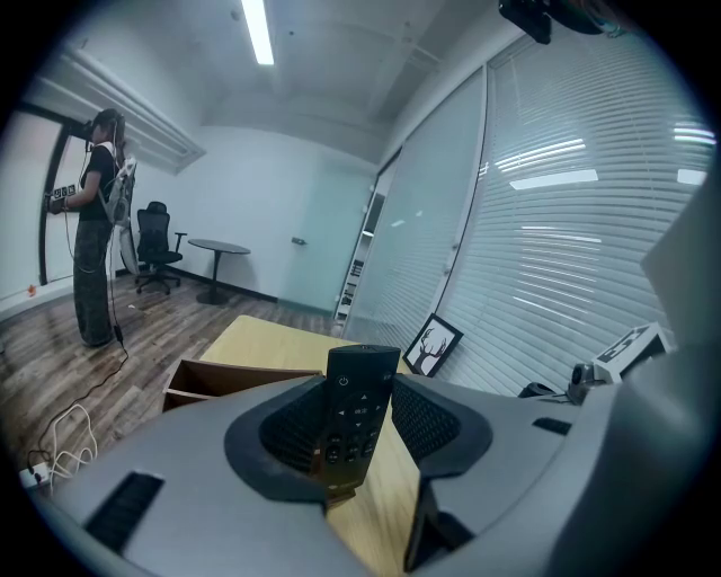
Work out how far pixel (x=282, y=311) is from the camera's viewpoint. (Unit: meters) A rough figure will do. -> 2.4
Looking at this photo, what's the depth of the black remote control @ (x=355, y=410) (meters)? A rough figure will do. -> 0.1
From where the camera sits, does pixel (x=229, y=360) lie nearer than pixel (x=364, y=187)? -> Yes.
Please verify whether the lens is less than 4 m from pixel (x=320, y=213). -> Yes.
